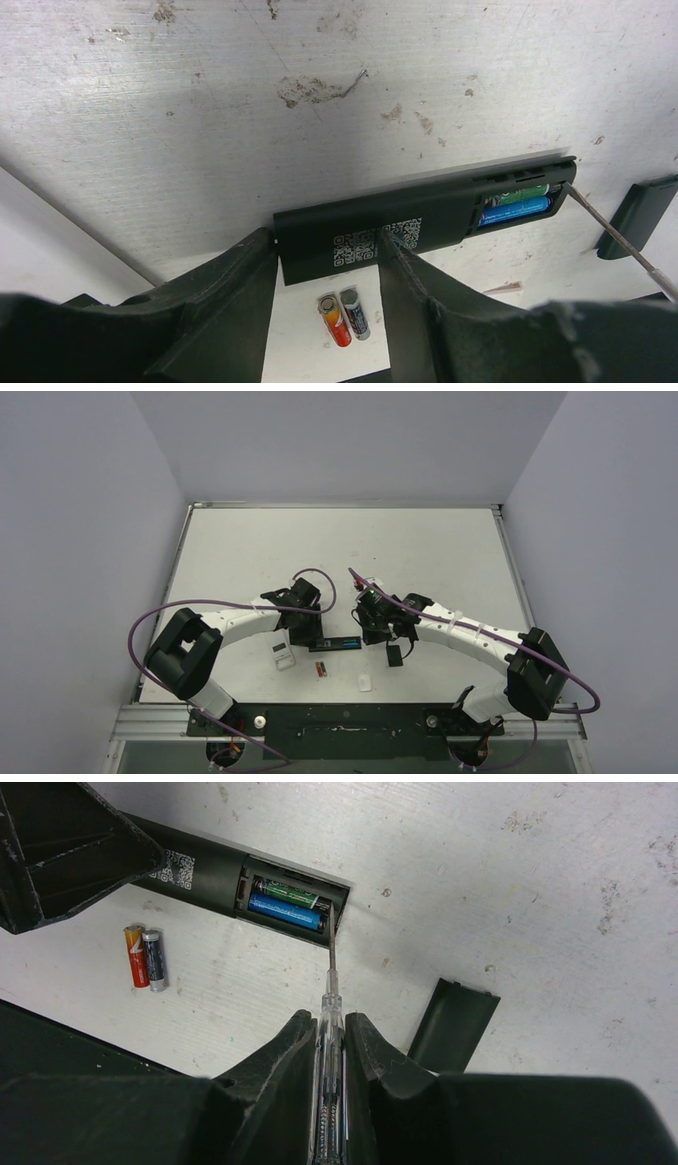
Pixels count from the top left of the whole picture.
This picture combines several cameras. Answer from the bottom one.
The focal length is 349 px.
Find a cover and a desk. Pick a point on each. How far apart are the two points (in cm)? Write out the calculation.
Cover: at (449, 1024), depth ≈ 22.1 cm
Desk: at (519, 901), depth ≈ 19.3 cm
Offset across the image ≈ 7.9 cm
Depth offset = 22.1 - 19.3 = 2.8 cm
Straight-line distance = √(offset across the image² + depth offset²) = √(7.9² + 2.8²) = 8.4 cm
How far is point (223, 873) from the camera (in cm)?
19.6
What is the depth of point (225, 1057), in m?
0.267
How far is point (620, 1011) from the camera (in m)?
0.209
